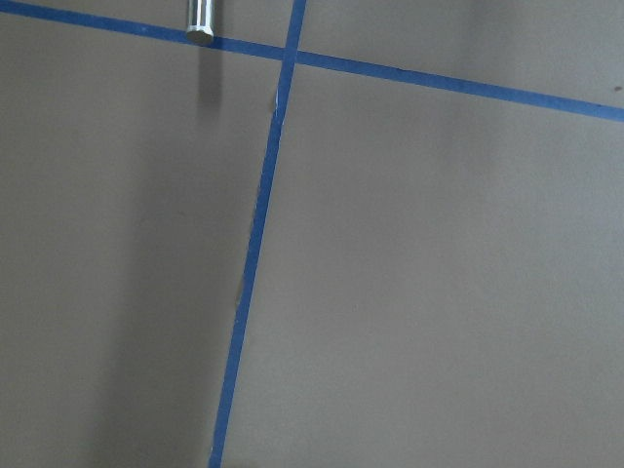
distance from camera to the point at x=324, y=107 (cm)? Looks like 36.0 centimeters.
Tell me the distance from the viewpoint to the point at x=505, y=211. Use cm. That's 36.1 centimeters.
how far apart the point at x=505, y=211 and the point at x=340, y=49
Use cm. Around 18.5 centimeters.
